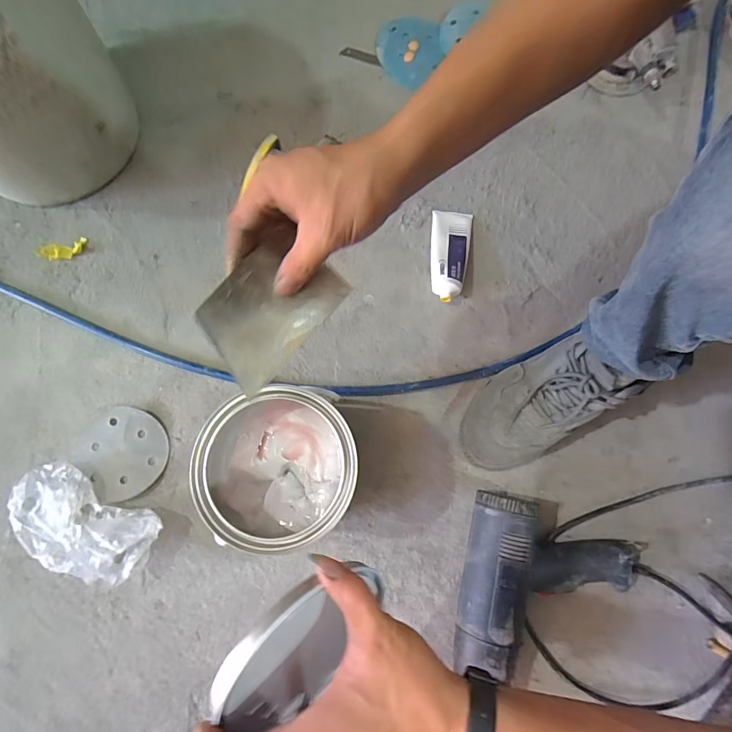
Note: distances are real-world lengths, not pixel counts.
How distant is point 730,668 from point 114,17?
1.229 metres

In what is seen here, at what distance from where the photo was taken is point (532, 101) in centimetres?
28.6

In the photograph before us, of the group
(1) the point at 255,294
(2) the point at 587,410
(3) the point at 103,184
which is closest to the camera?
(1) the point at 255,294

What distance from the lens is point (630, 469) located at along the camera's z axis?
0.509m

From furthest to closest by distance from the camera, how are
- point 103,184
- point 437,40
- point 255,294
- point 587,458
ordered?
1. point 437,40
2. point 103,184
3. point 587,458
4. point 255,294

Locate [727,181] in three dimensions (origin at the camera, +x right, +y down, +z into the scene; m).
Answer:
(0.181, -0.093, 0.201)

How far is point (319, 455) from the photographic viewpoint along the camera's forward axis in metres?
0.408

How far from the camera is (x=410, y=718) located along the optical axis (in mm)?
232

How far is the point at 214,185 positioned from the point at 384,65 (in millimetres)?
323

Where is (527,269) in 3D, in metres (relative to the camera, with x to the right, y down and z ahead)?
(0.231, -0.137, 0.571)

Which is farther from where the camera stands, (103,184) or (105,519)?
(103,184)

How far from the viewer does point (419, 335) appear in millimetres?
549

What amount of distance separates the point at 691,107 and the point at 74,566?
106.8cm

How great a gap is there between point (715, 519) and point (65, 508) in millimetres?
795

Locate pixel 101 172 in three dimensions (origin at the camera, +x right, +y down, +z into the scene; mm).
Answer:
(-362, -265, 545)

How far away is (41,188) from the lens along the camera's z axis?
53.8 centimetres

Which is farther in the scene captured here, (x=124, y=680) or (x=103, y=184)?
(x=103, y=184)

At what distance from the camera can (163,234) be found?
56.2 cm

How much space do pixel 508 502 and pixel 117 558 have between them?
0.446 m

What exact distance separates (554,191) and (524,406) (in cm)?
35.4

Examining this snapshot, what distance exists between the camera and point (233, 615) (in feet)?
1.546

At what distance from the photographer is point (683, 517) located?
19.40 inches

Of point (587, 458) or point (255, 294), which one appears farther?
point (587, 458)
